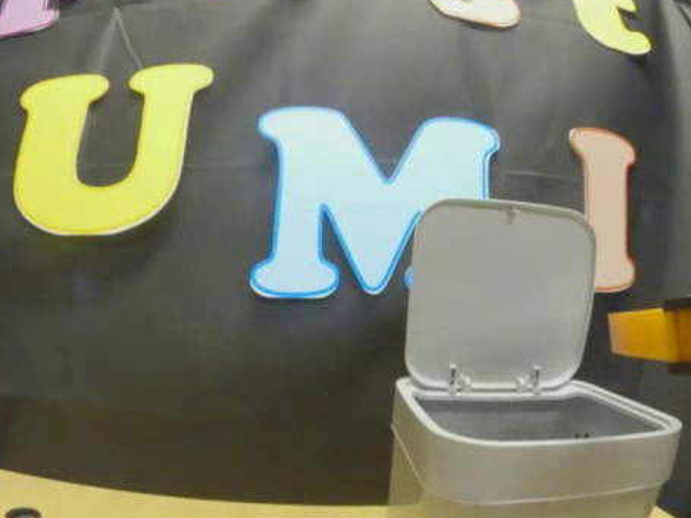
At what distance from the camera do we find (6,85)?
2.454ft

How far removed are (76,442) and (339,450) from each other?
476 mm

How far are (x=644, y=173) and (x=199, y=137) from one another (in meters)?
0.91

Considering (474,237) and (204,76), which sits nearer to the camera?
(474,237)

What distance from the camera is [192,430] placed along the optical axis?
2.416 ft

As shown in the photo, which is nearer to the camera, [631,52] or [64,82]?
[64,82]

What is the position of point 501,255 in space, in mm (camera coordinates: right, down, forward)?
(178, -8, 534)

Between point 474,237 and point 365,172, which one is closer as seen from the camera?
point 474,237

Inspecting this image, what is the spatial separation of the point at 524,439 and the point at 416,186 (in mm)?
497

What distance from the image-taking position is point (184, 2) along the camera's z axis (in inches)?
32.88

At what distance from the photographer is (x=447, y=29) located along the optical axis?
0.90 m

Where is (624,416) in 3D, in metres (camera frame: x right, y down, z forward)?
(0.281, 0.163, 0.400)

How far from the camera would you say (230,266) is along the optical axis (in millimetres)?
773

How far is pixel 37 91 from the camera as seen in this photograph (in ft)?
2.46

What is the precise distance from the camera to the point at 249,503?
73.2 cm

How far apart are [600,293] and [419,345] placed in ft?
1.70

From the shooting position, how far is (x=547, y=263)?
20.95 inches

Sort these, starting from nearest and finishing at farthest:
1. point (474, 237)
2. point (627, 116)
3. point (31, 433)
point (474, 237) → point (31, 433) → point (627, 116)

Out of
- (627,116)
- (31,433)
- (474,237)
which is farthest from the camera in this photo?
(627,116)

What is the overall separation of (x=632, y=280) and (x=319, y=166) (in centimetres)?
67.0

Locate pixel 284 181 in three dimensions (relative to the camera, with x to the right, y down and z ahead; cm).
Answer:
(-9.7, -14.6, 78.4)

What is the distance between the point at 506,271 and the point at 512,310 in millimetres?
52

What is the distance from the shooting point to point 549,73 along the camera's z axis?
91.2cm
